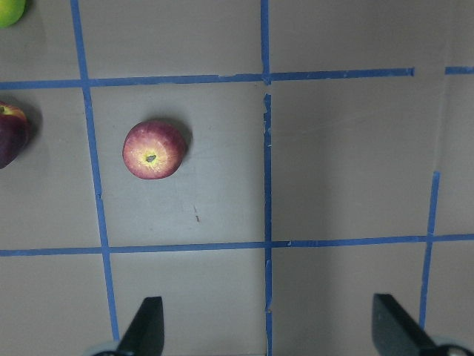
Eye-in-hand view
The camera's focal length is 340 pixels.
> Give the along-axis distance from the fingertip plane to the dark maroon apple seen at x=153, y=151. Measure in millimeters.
257 mm
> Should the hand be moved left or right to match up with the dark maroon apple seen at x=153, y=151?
left
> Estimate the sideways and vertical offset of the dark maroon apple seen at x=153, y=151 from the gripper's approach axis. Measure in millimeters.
left 116 mm and up 62 mm
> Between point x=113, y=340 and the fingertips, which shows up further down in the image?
point x=113, y=340
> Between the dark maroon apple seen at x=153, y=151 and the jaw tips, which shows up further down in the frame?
the jaw tips
